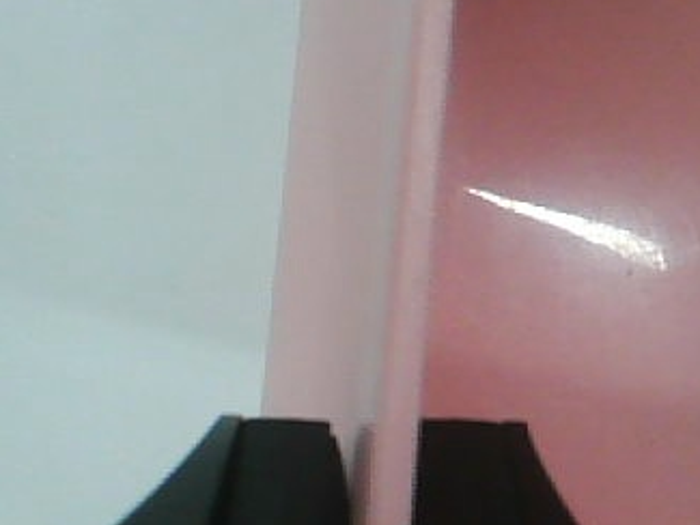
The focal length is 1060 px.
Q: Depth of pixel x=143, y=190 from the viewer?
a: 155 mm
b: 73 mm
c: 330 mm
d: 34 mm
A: c: 330 mm
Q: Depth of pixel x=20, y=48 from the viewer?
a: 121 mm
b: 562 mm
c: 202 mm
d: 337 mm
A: d: 337 mm
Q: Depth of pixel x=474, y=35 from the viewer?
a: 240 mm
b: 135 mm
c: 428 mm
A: a: 240 mm
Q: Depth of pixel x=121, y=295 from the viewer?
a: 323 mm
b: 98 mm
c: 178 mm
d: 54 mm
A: a: 323 mm
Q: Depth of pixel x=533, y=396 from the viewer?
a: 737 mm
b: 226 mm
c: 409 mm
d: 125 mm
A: b: 226 mm
